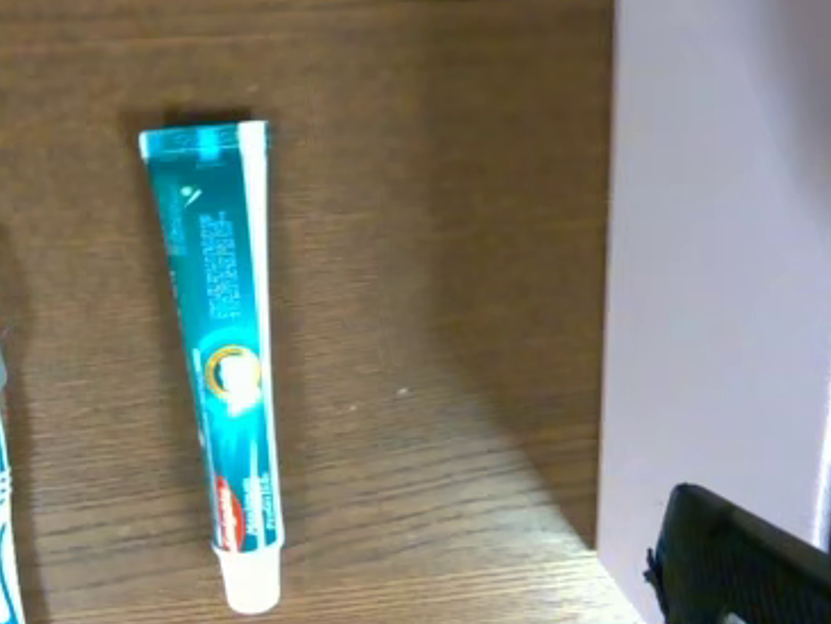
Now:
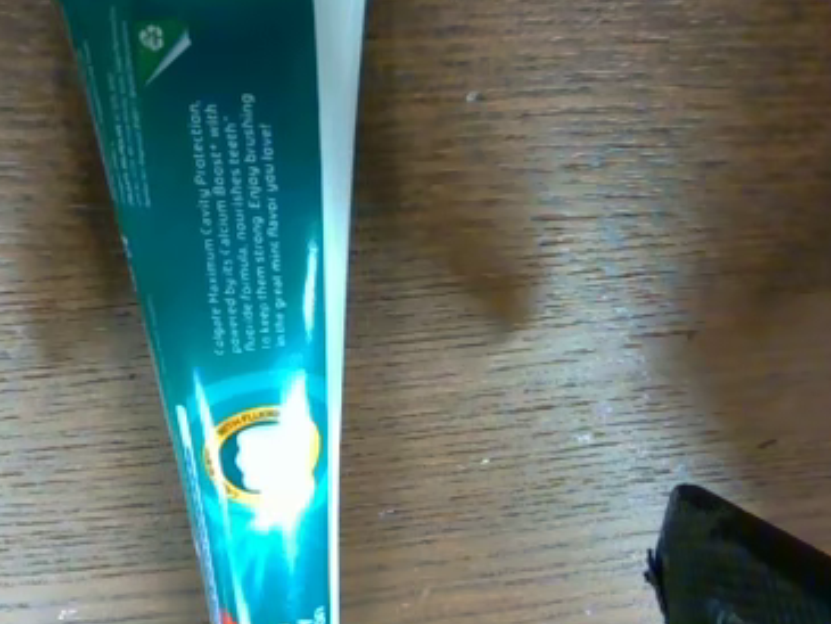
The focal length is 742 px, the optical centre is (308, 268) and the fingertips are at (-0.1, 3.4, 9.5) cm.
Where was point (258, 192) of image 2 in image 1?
[227, 248]
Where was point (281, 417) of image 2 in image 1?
[241, 352]
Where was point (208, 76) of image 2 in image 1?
[207, 204]
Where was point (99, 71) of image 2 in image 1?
[165, 203]
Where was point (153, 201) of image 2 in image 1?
[185, 252]
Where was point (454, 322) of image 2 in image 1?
[323, 323]
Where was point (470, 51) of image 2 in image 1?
[310, 197]
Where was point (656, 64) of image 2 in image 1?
[386, 198]
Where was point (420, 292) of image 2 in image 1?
[305, 307]
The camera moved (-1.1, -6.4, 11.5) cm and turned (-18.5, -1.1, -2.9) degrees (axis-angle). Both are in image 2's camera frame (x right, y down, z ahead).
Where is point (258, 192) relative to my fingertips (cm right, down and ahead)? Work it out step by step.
Same point in image 1: (227, 248)
Lens distortion: small
With the camera's turn undone = (227, 248) rotated by (18.5, 1.1, 2.9) degrees = (244, -6)
Disparity in y = -6 − 192 = -198 px
Pixels from centre = -6 − 268 = -274 px
Depth = (focal length × move down − pixels from centre × move ahead) / disparity = (742 × (-6.4) − (-274) × 11.5) / (-198) = (-4748.8 − (-3151)) / (-198) = -1597.8 / (-198) = 8.1 cm
Right of the camera = (x − centre x) × depth / focal length = (258 − 308) × 8.1 / 742 = -0.5 cm
Down from the camera = (y − centre y) × depth / focal length = (192 − 268) × 8.1 / 742 = -0.8 cm
Offset = (right, down, depth) − fingertips = (-0.5, -0.8, 8.1) − (-0.1, 3.4, 9.5) = (-0.4, -4.2, -1.4) cm
Would the fingertips close on that exact spot? no
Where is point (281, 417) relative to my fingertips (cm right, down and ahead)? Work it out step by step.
Same point in image 1: (241, 352)
Lens distortion: small
With the camera's turn undone = (241, 352) rotated by (18.5, 1.1, 2.9) degrees = (256, 107)
Disparity in y = 107 − 417 = -310 px
Pixels from centre = 107 − 268 = -161 px
Depth = (focal length × move down − pixels from centre × move ahead) / disparity = (742 × (-6.4) − (-161) × 11.5) / (-310) = (-4748.8 − (-1851.5)) / (-310) = -2897.3 / (-310) = 9.3 cm
Right of the camera = (x − centre x) × depth / focal length = (281 − 308) × 9.3 / 742 = -0.3 cm
Down from the camera = (y − centre y) × depth / focal length = (417 − 268) × 9.3 / 742 = 1.9 cm
Offset = (right, down, depth) − fingertips = (-0.3, 1.9, 9.3) − (-0.1, 3.4, 9.5) = (-0.2, -1.5, -0.2) cm
Would the fingertips close on that exact spot? maybe
